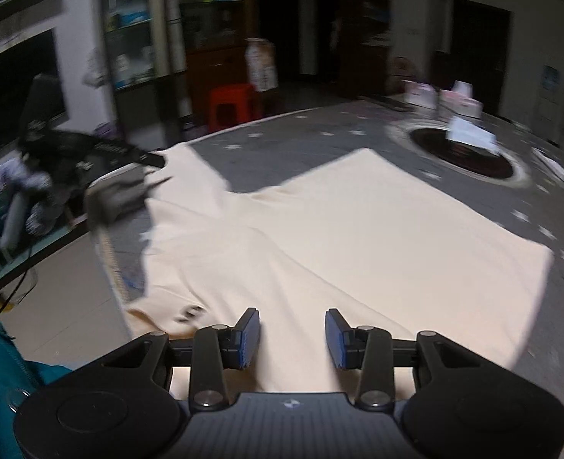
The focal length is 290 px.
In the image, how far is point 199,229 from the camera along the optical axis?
25.3 centimetres

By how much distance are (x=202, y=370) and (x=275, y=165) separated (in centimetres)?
33.3

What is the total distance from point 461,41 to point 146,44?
4477mm

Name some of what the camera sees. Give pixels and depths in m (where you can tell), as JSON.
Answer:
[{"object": "grey star-patterned table", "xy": [540, 207]}, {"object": "cream long-sleeved garment", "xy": [349, 226], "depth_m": 0.257}, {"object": "collar", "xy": [190, 312], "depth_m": 0.155}, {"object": "round dark inset", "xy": [464, 153], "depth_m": 0.445}]

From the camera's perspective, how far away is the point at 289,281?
0.202 m

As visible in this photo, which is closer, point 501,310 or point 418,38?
point 501,310

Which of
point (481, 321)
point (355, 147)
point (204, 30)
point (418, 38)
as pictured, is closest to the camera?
point (481, 321)

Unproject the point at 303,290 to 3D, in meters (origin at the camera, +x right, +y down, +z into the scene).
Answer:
(0.015, 0.042, 0.196)

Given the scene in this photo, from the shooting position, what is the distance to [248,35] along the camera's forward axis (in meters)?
2.009

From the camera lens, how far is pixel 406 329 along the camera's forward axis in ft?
0.553

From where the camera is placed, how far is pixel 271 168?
1.205 feet

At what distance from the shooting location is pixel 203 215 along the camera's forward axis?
27.0 cm

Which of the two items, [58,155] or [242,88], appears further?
[242,88]

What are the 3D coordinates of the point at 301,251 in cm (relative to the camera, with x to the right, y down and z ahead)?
(1.6, 1.8, 23.1)

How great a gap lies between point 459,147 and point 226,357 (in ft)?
1.857

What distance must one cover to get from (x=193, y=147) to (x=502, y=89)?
488.3cm

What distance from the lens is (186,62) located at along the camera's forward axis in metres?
1.768

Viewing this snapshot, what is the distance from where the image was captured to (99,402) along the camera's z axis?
0.044 metres
